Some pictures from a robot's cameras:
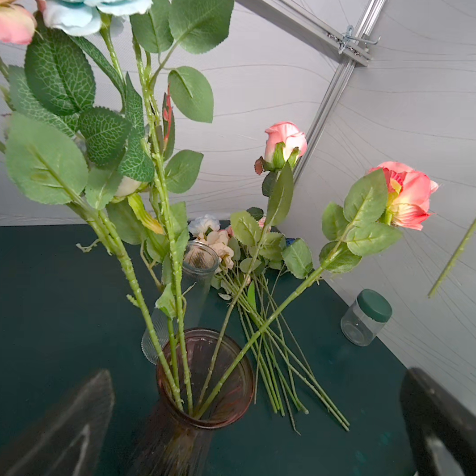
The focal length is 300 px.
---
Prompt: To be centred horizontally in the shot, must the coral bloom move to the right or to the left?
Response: left

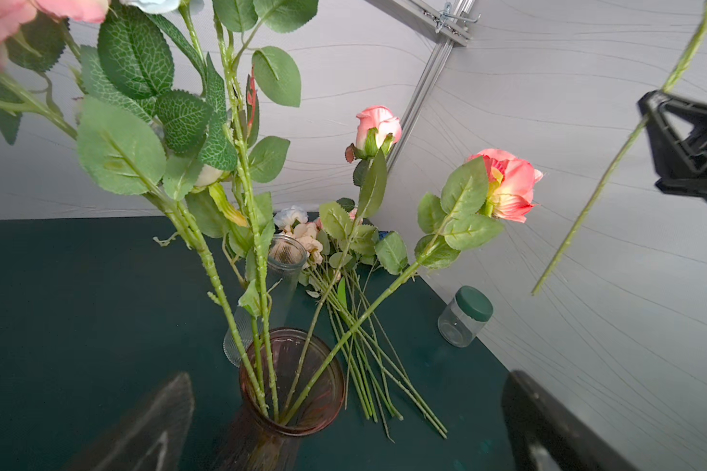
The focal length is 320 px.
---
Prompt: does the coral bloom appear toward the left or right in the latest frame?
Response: right

